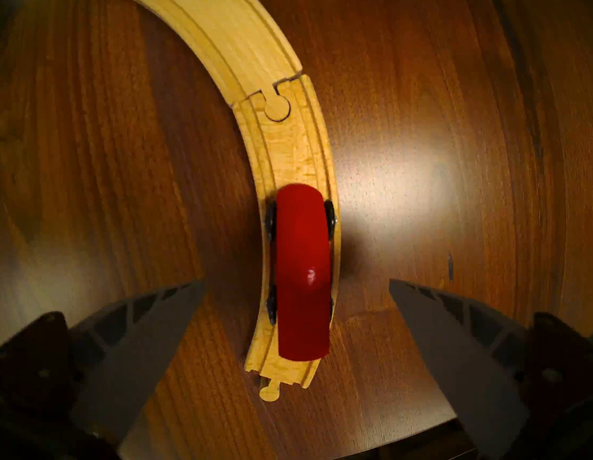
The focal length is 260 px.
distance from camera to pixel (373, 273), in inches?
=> 5.9
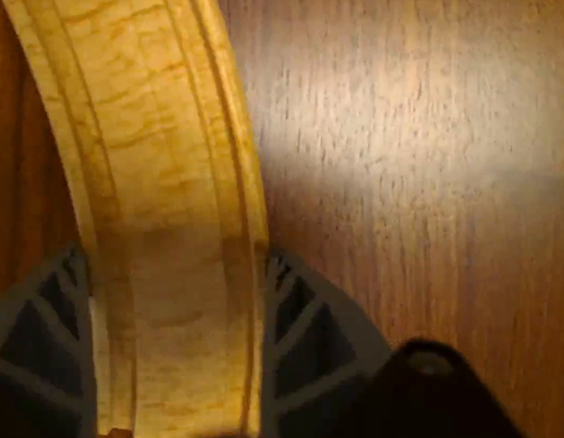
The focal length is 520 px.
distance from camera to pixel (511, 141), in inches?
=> 5.5
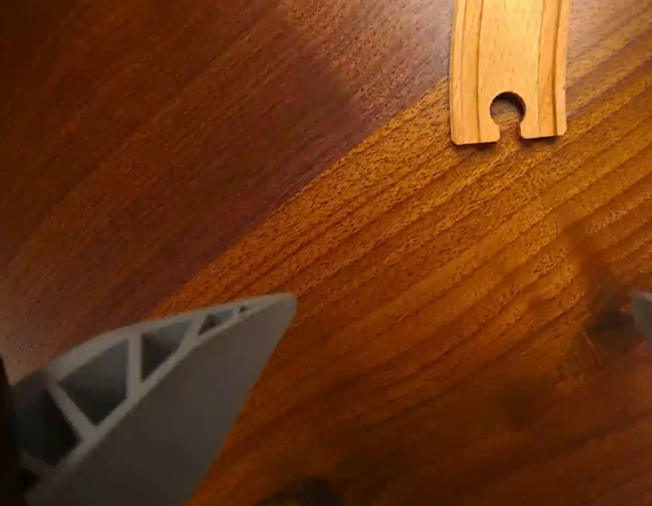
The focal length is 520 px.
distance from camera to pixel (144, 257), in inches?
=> 8.6
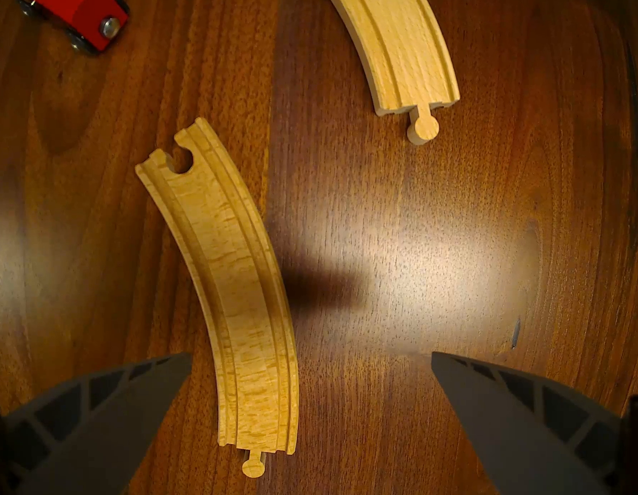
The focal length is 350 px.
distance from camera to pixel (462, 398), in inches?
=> 3.6
